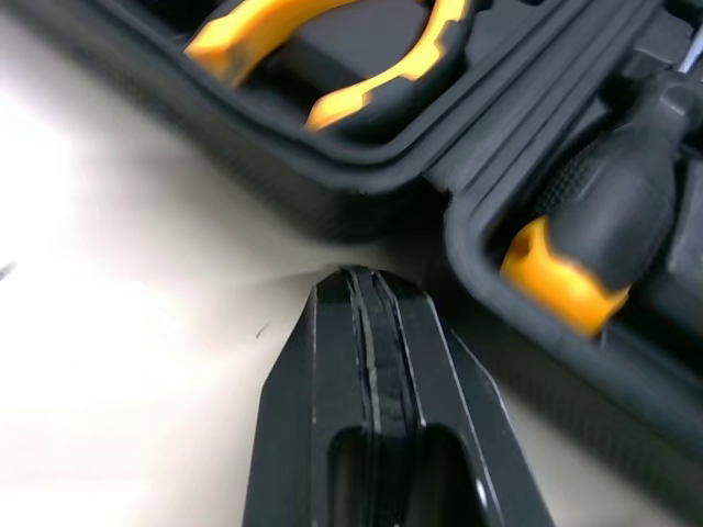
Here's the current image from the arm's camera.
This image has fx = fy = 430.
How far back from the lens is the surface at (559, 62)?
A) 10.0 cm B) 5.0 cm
A
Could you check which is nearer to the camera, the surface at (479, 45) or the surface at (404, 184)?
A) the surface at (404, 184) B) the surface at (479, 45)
A
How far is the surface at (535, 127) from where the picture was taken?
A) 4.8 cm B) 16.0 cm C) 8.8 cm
C
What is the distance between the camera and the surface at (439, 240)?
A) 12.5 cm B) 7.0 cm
B
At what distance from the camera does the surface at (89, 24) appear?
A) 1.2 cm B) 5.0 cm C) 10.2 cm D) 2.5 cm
C
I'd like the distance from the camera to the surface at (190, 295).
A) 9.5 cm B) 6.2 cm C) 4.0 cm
A
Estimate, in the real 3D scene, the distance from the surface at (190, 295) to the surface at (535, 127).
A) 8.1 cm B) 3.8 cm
A
